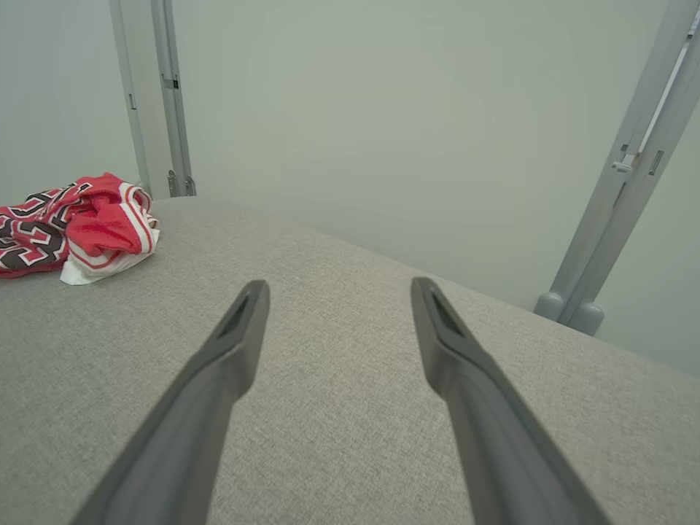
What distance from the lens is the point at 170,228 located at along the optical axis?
0.435 meters

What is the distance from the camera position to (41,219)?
1.040 ft

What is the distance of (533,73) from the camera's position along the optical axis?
20.37 inches

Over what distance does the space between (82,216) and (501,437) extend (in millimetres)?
388

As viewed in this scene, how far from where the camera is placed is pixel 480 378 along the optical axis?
0.080 metres

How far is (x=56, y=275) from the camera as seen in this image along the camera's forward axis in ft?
1.088

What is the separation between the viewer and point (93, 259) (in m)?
0.314

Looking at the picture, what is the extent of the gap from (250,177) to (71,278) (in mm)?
543

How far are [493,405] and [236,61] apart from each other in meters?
0.822

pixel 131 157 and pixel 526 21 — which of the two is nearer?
pixel 526 21

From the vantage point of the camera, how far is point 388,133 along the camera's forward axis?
64.1 centimetres

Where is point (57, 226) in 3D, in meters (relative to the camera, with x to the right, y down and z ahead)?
(-0.279, -0.034, 0.319)

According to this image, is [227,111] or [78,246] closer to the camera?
[78,246]

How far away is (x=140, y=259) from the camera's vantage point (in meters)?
0.356

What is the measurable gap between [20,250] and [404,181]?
1.825 ft

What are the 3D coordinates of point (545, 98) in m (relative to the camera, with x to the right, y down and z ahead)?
(0.277, -0.235, 0.522)

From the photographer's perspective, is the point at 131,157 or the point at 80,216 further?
the point at 131,157
